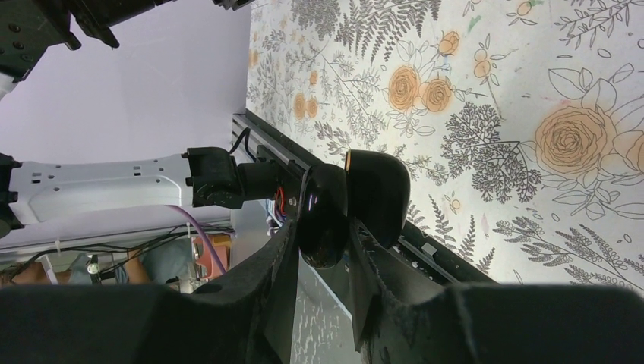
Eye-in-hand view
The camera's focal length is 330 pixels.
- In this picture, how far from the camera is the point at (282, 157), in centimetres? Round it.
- ~54 centimetres
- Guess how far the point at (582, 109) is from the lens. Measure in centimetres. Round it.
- ~18 centimetres
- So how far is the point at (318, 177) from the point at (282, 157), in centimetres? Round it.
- ~42 centimetres
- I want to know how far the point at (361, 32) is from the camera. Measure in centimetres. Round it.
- ~35 centimetres
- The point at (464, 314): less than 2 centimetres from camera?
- no
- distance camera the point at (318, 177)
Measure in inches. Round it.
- ~5 inches
